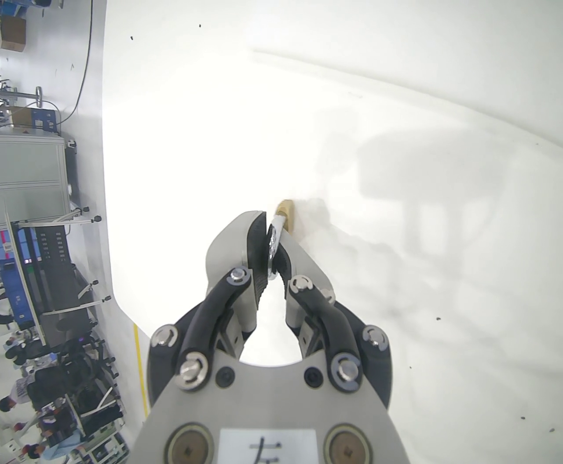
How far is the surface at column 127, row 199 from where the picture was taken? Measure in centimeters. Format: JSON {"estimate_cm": 28.5}
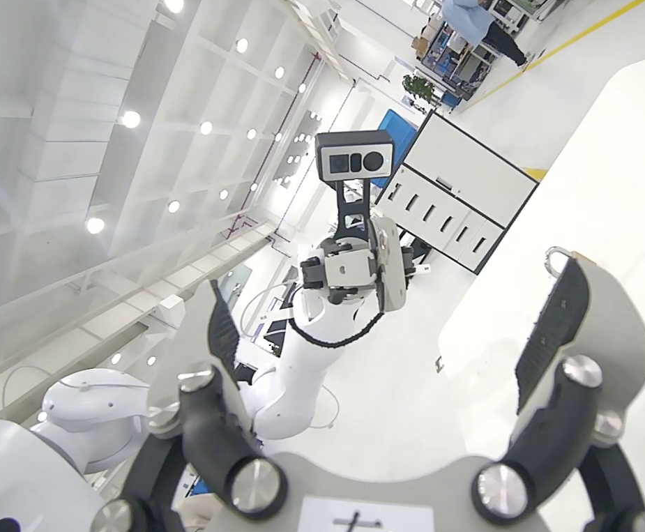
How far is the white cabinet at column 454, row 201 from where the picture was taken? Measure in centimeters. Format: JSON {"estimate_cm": 239.7}
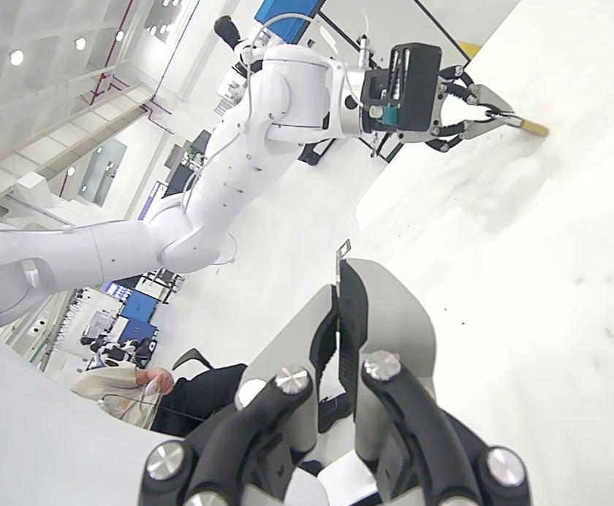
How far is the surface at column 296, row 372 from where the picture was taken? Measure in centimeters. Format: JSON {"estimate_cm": 8.6}
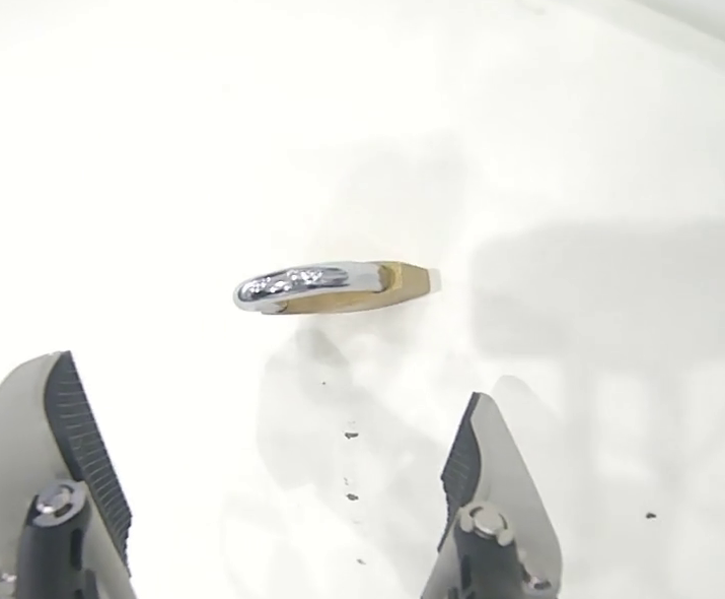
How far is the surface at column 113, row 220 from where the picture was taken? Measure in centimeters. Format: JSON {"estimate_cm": 21.2}
